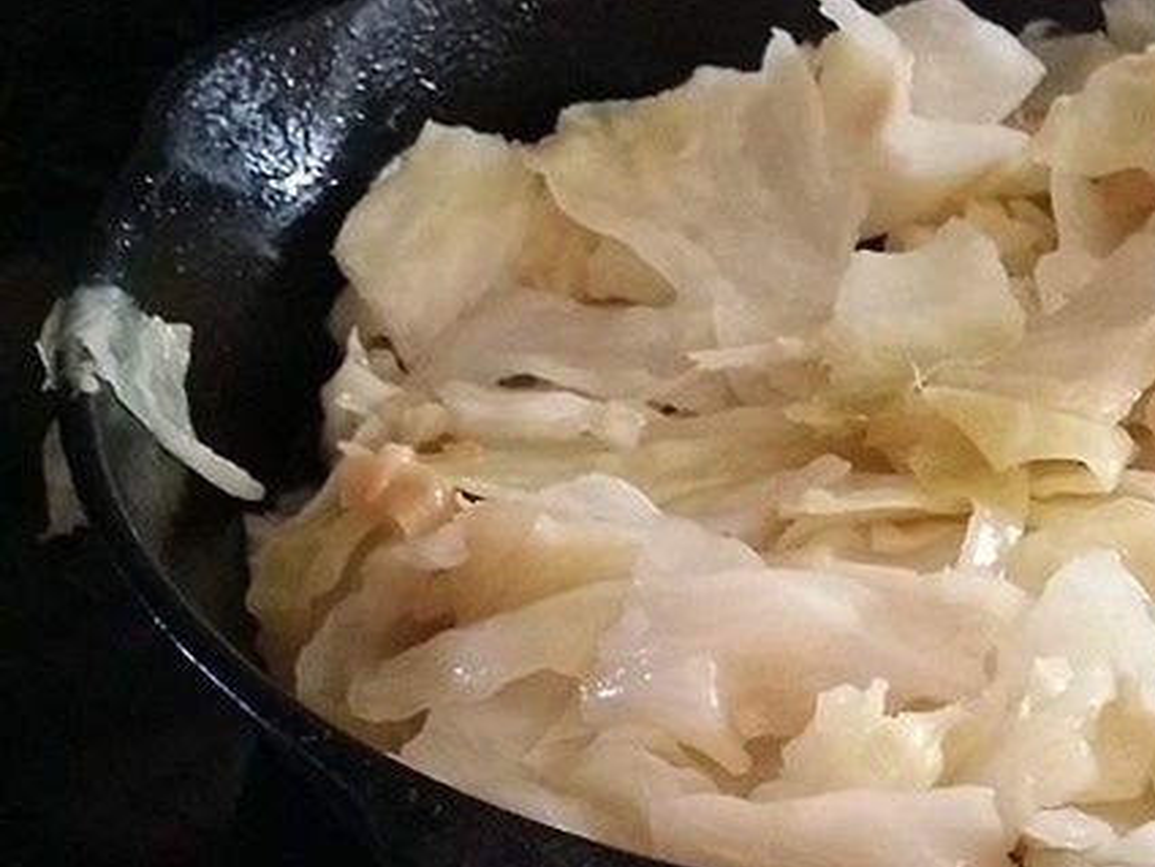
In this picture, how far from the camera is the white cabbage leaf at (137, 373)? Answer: 62.7 centimeters
